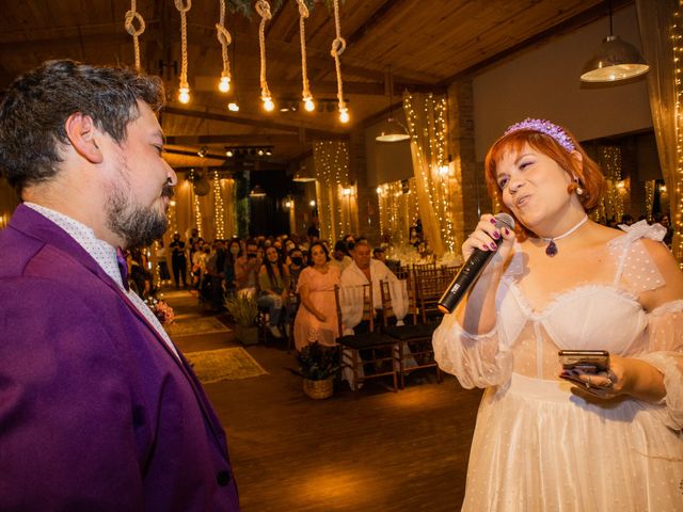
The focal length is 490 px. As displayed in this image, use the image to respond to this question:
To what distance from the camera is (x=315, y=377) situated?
4703mm

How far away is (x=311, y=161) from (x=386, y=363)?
12992 mm

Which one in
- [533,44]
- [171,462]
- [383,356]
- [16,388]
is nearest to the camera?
[16,388]

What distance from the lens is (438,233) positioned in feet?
30.5

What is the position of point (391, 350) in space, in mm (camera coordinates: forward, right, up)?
(5254, 529, -1007)

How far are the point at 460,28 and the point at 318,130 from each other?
23.1 feet

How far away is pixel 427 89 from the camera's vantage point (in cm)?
931

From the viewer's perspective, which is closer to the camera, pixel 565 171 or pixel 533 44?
pixel 565 171

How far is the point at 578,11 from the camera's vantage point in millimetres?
6543

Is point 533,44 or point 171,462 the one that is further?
point 533,44

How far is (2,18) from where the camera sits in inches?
259

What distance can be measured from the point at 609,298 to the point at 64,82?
1.46 m

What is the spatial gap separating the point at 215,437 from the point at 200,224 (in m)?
18.4

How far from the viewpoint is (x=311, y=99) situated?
394 cm

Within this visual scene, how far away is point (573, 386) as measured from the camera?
145 cm

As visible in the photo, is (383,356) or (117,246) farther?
(383,356)

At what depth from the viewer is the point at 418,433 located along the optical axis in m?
3.78

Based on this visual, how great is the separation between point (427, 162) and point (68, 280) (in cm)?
905

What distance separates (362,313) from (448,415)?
1706 mm

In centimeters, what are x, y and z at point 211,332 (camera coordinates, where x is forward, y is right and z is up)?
(839, -221, -130)

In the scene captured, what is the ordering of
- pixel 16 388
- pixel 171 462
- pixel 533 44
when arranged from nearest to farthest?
pixel 16 388 → pixel 171 462 → pixel 533 44

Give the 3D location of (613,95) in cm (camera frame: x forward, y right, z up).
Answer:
(670, 369, 218)

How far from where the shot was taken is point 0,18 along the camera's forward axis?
656 centimetres
